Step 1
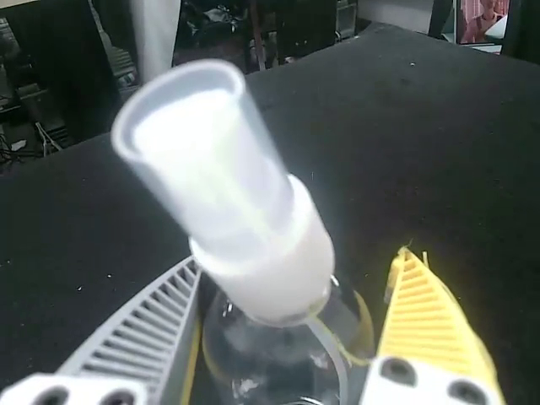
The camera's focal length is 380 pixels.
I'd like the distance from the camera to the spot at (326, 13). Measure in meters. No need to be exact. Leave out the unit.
1.76
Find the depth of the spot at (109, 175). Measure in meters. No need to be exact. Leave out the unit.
0.34
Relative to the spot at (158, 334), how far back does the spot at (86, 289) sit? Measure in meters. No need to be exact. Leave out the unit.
0.14
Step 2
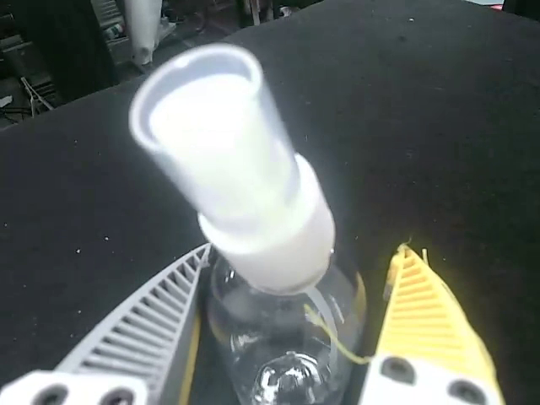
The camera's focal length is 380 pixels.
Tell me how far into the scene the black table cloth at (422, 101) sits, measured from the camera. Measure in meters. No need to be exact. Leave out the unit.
0.32
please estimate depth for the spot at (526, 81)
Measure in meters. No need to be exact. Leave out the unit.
0.32
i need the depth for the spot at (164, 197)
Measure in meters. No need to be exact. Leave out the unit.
0.27
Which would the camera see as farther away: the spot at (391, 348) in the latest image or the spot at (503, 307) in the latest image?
spot at (503, 307) in the latest image
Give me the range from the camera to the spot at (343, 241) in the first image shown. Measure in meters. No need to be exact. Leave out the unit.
0.24
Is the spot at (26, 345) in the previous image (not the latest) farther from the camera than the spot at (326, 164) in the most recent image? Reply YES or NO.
NO
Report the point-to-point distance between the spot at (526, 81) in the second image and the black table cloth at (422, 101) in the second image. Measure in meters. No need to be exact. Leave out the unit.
0.09
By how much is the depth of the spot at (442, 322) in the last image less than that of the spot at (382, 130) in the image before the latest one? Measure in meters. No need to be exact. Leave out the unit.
0.25
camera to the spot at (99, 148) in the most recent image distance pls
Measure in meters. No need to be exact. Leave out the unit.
0.32
